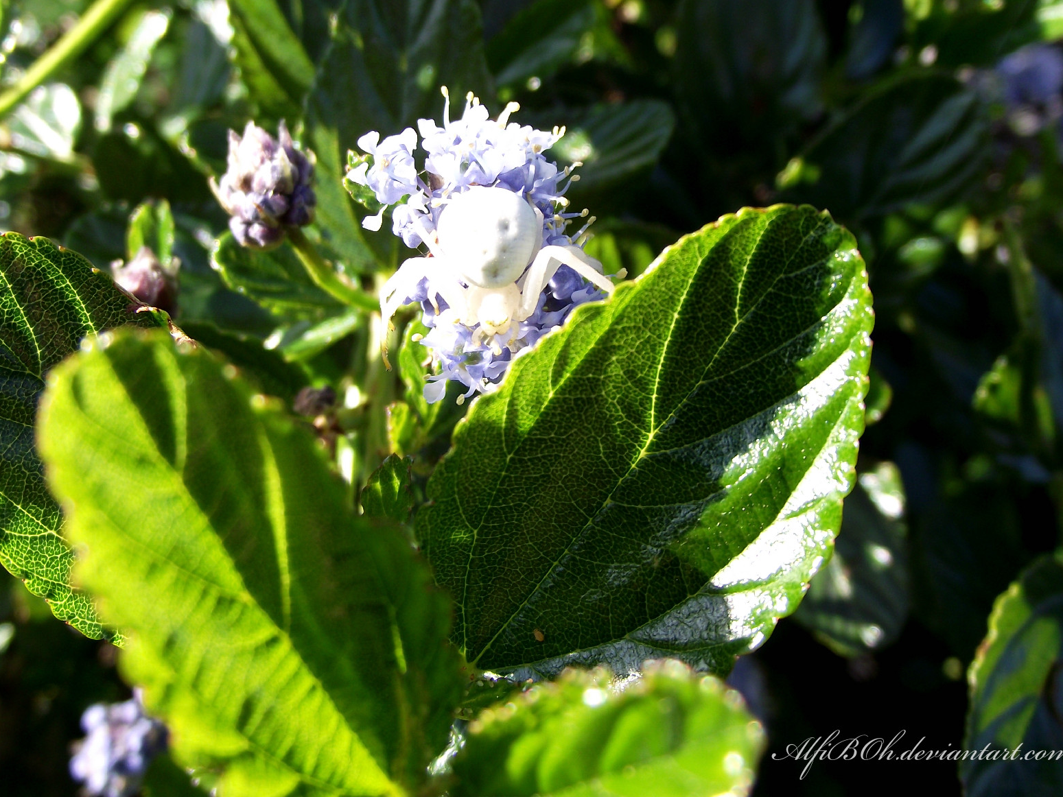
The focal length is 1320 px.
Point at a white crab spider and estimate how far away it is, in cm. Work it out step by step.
Position in the image: (490, 262)
Opposite edges: (386, 282), (582, 251)
Apparent span = √((582 - 386)² + (282 - 251)²) = 198 px
Actual span ≈ 1.5 cm
Depth = focal length · actual span / apparent span = 1320 · 1.5 / 198 = 10.0 cm
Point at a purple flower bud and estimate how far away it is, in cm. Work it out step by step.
Position in the image: (265, 186)
Opposite edges: (259, 127), (267, 245)
Apparent span = √((267 - 259)² + (245 - 127)²) = 118 px
Actual span ≈ 1.0 cm
Depth = focal length · actual span / apparent span = 1320 · 1.0 / 118 = 11.2 cm
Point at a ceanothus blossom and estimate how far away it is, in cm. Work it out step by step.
Position in the image: (475, 236)
Opposite edges: (445, 88), (504, 374)
Apparent span = √((504 - 445)² + (374 - 88)²) = 292 px
Actual span ≈ 2.4 cm
Depth = focal length · actual span / apparent span = 1320 · 2.4 / 292 = 10.8 cm
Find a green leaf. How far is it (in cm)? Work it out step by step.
Position in the image: (663, 459)
Opposite edges: (473, 661), (856, 252)
Apparent span = √((856 - 473)² + (661 - 252)²) = 560 px
Actual span ≈ 4.2 cm
Depth = focal length · actual span / apparent span = 1320 · 4.2 / 560 = 9.9 cm
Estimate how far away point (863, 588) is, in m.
0.153
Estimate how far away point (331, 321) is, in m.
0.130
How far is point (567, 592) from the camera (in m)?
0.101
